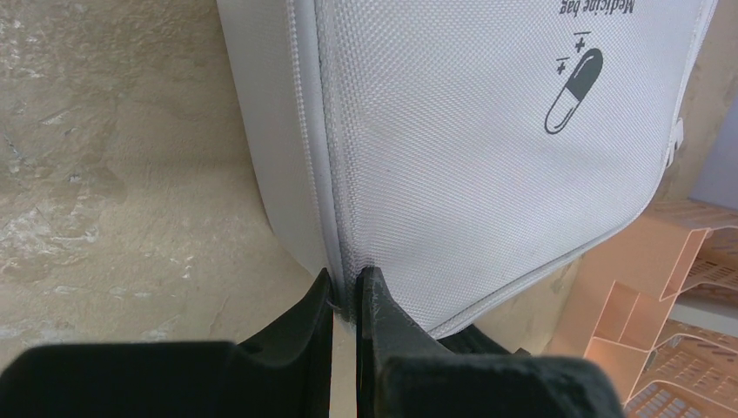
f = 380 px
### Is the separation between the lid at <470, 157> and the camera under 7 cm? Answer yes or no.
No.

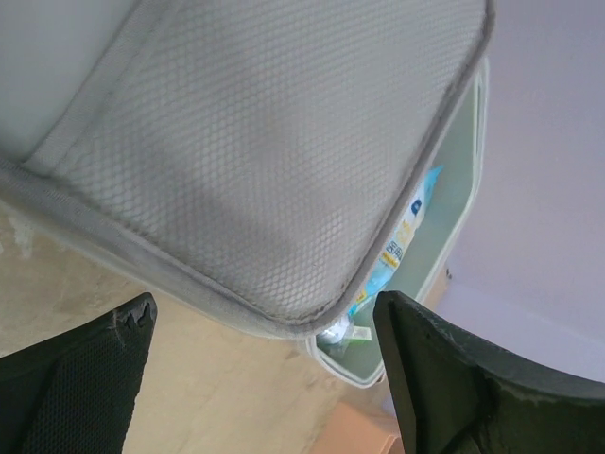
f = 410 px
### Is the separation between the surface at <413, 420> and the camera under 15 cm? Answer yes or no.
Yes.

